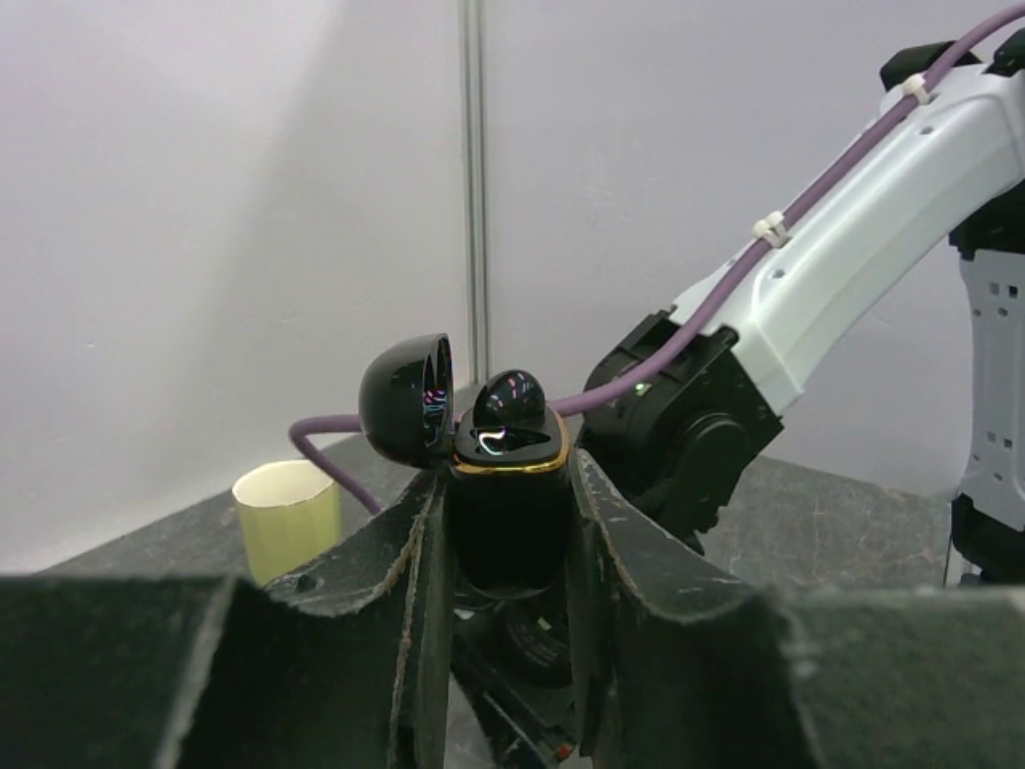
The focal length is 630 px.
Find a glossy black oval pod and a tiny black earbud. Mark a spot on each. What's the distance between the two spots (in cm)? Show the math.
Glossy black oval pod: at (407, 383), depth ≈ 11.2 cm
Tiny black earbud: at (510, 399), depth ≈ 13.1 cm
Difference in the image plane ≈ 1.8 cm
Depth difference = 13.1 - 11.2 = 1.9 cm
Straight-line distance = sqrt(difference in the image plane^2 + depth difference^2) = sqrt(1.8^2 + 1.9^2) = 2.6 cm
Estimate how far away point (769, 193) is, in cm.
76.9
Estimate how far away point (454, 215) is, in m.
1.01
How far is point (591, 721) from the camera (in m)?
0.09
